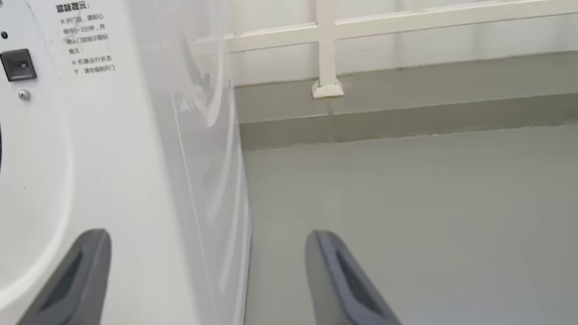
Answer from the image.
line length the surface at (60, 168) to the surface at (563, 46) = 116 cm
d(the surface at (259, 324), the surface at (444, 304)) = 24 cm
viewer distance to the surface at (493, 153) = 101 cm
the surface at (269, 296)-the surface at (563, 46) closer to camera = the surface at (269, 296)
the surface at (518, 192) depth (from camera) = 90 cm
